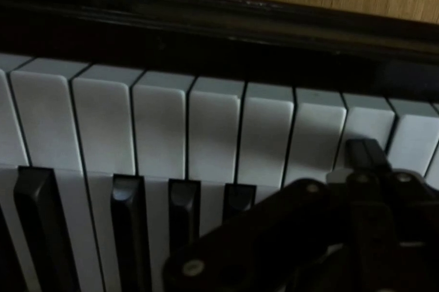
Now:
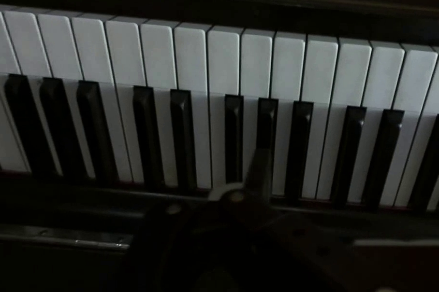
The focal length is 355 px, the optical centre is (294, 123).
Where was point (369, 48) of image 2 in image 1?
[342, 109]
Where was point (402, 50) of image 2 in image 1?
[390, 113]
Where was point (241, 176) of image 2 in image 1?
[149, 284]
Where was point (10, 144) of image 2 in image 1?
out of view
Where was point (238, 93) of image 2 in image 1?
[135, 172]
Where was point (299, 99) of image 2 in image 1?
[234, 180]
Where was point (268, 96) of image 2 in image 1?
[184, 176]
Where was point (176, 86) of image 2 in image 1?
[28, 162]
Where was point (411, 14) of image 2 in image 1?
[404, 55]
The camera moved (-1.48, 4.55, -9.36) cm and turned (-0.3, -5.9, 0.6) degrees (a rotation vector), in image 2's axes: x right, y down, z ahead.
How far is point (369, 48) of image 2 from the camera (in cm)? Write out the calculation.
In image 1: (342, 109)
Lens distortion: small
With the camera's turn undone = (342, 109) rotated by (0.3, 5.9, -0.6) degrees = (380, 106)
Shift in y = 106 - 48 = 58 px
Pixels from centre = 106 - 123 = -17 px
Depth = (focal length * move down - pixels from centre * move ahead) / shift = (355 * 4.55 - (-17) * (-9.36)) / 58 = (1615.25 - 159.12) / 58 = 1456.13 / 58 = 25.1 cm
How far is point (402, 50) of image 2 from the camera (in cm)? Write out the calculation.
In image 1: (390, 113)
Lens distortion: small
With the camera's turn undone = (390, 113) rotated by (0.3, 5.9, -0.6) degrees = (430, 110)
Shift in y = 110 - 50 = 60 px
Pixels from centre = 110 - 123 = -13 px
Depth = (focal length * move down - pixels from centre * move ahead) / shift = (355 * 4.55 - (-13) * (-9.36)) / 60 = (1615.25 - 121.68) / 60 = 1493.57 / 60 = 24.9 cm
